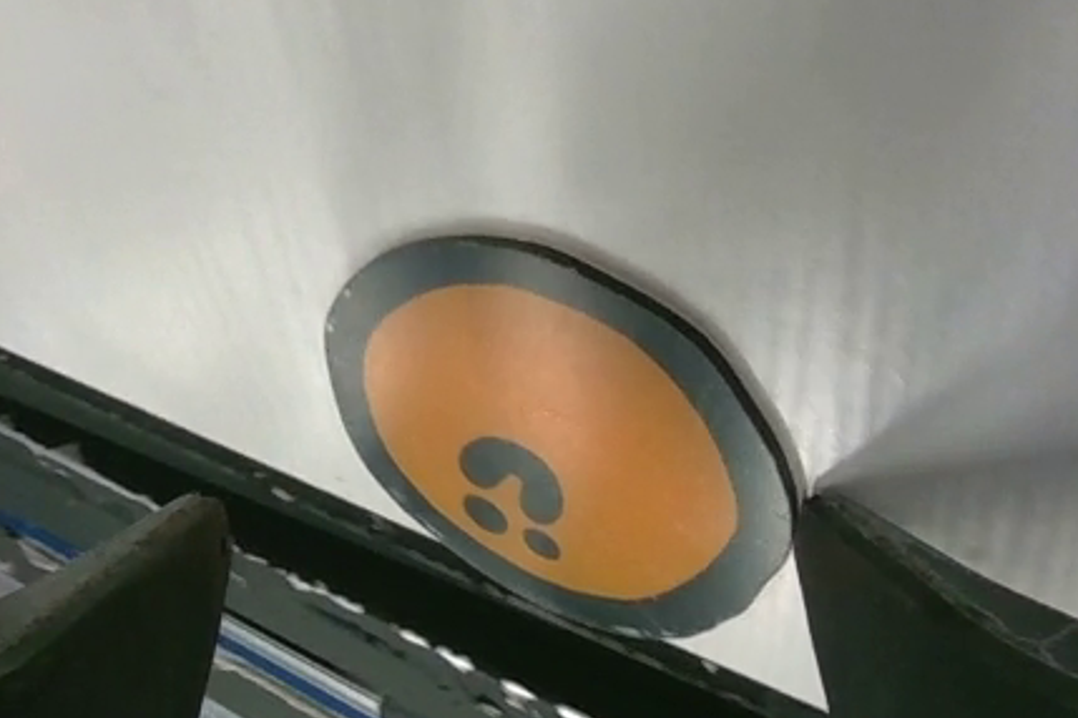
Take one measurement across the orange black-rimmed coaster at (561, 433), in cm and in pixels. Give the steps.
True size ~ 8.0 cm
Edges: (359, 273), (762, 585)
Apparent size = sqrt((762 - 359)**2 + (585 - 273)**2) = 510 px
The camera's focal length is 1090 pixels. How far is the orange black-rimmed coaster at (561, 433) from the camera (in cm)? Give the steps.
Distance from the camera = focal length * true size / apparent size = 1090 * 8.0 / 510 = 17.1 cm
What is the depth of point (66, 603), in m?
0.102
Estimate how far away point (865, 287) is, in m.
0.122
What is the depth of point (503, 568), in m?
0.211
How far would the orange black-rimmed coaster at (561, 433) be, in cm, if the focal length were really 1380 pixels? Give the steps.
Distance from the camera = focal length * true size / apparent size = 1380 * 8.0 / 510 = 21.6 cm
